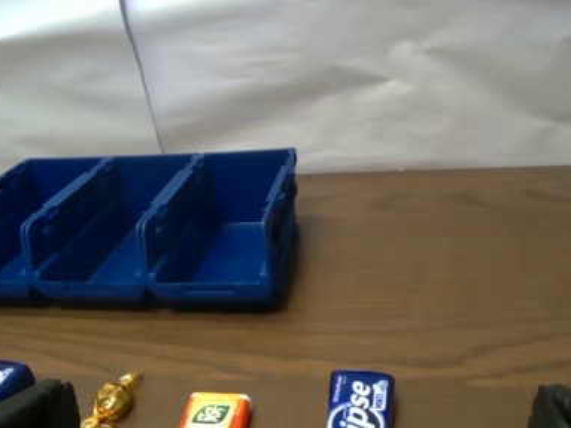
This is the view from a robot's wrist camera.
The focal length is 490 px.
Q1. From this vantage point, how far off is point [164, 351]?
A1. 36.5 cm

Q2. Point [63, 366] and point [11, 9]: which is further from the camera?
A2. Point [11, 9]

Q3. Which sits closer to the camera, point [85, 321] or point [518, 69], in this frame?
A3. Point [85, 321]

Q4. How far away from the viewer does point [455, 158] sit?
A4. 58.9 cm

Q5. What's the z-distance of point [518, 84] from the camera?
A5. 53.7 cm

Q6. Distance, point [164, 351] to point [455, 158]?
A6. 41.0 cm

